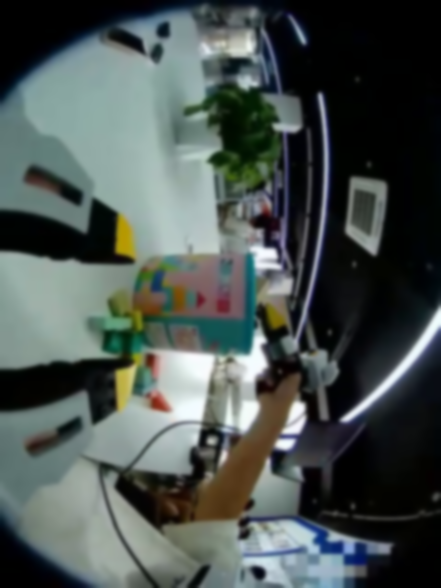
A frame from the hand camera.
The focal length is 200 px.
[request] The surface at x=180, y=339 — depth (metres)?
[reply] about 0.317 m
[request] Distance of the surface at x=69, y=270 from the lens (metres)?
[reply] about 0.171 m
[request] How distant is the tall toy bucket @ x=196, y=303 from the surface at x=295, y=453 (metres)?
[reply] about 1.190 m
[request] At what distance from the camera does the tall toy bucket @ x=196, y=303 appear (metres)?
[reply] about 0.295 m
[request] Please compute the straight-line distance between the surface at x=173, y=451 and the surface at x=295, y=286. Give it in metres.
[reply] about 6.469 m
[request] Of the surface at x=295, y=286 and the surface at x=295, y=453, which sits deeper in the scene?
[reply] the surface at x=295, y=286
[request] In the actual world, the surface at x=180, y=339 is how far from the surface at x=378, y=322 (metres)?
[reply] about 3.052 m
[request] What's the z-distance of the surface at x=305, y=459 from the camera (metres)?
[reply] about 0.868 m
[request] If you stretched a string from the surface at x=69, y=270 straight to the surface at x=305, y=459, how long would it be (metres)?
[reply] about 1.460 m
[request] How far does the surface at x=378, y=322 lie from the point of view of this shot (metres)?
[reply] about 2.137 m
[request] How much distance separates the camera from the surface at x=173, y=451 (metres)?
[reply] about 0.460 m
